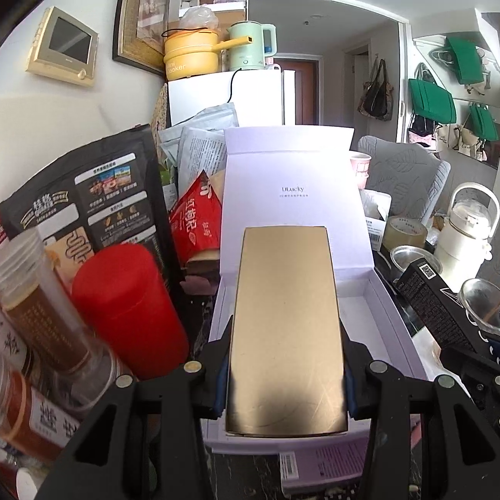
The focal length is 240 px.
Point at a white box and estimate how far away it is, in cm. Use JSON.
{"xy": [287, 176], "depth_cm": 37.4}
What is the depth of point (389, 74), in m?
1.44
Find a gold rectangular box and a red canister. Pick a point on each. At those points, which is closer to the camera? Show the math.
Gold rectangular box: pixel (287, 356), depth ~ 8.5 cm
Red canister: pixel (120, 294), depth ~ 17.1 cm
Compare the depths: 8.5 < 17.1
Answer: gold rectangular box
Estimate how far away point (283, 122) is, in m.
0.86
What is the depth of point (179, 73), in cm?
62.6
